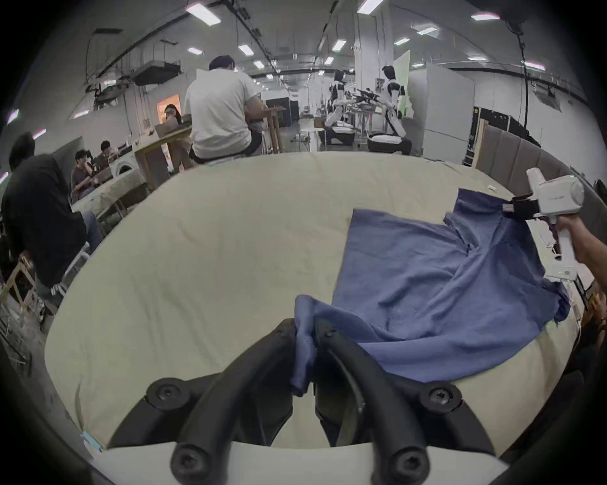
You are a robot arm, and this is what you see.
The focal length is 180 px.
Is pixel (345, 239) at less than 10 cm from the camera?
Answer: no
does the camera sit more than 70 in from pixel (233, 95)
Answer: no
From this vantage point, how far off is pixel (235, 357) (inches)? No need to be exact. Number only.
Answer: 7
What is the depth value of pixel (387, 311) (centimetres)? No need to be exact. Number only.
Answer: 21
